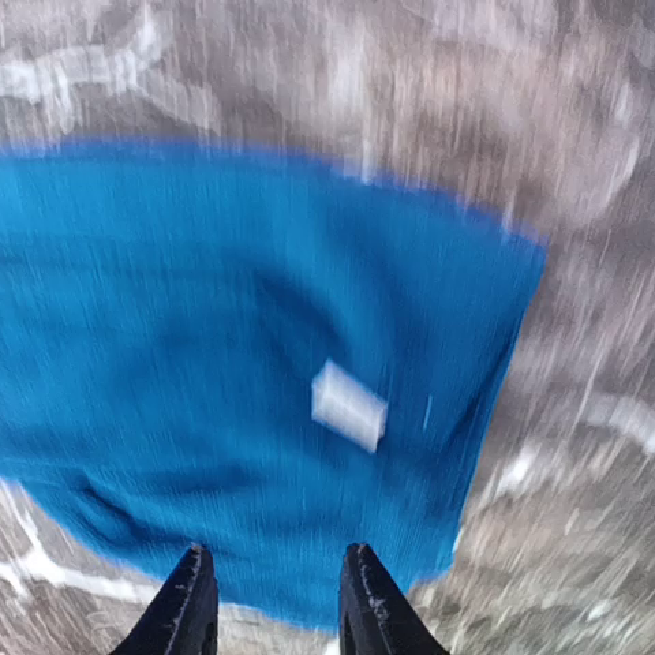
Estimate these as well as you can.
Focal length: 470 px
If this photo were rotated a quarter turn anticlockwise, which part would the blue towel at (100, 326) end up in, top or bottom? bottom
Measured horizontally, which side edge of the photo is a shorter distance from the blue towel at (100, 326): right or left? left
